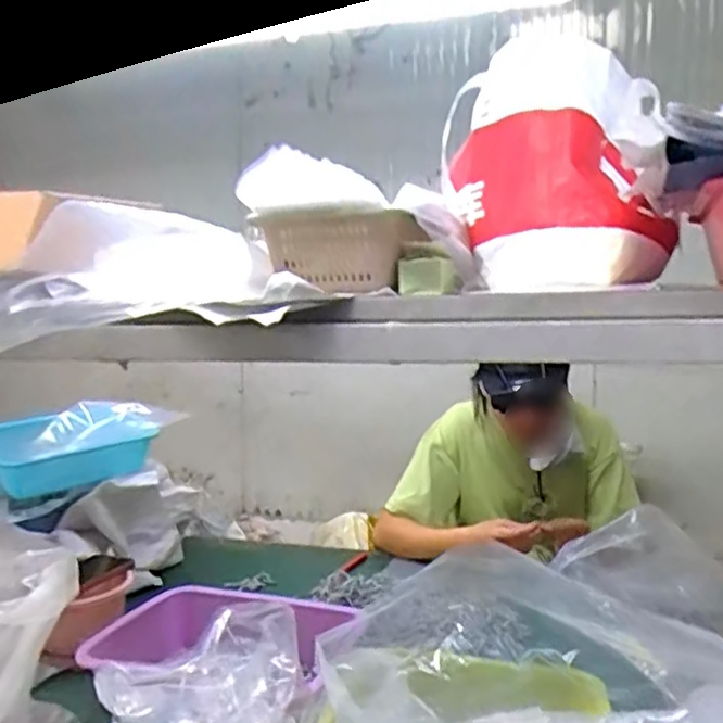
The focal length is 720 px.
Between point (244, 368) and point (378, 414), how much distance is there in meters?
0.409

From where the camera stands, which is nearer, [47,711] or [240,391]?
[47,711]

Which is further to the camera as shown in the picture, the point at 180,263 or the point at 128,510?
the point at 128,510

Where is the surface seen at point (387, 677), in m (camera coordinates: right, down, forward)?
(0.021, 0.260, 0.590)

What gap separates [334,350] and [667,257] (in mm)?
336

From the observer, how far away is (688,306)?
49.5cm

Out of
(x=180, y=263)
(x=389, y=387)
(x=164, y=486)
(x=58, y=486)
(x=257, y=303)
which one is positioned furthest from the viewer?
(x=389, y=387)

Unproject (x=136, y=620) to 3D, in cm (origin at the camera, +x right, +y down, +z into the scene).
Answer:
(-28.6, 32.8, 91.0)

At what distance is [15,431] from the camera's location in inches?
45.81

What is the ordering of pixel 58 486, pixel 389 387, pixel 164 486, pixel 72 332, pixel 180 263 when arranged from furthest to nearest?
pixel 389 387 → pixel 164 486 → pixel 58 486 → pixel 180 263 → pixel 72 332

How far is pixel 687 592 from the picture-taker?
1002 mm

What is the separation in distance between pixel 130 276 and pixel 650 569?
798mm

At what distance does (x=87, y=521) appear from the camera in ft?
3.834

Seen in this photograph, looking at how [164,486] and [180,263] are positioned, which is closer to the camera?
[180,263]

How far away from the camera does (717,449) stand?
1785 mm

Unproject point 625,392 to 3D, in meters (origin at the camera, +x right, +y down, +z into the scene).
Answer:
(0.648, 0.076, 1.759)

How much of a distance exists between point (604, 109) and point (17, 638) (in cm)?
72.7

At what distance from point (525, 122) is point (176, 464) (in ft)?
6.500

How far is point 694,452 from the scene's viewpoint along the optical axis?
5.914 feet

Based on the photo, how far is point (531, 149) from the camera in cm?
64.9

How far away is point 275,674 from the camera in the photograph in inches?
23.17

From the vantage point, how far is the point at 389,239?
1.931 ft

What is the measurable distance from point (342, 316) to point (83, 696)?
638mm
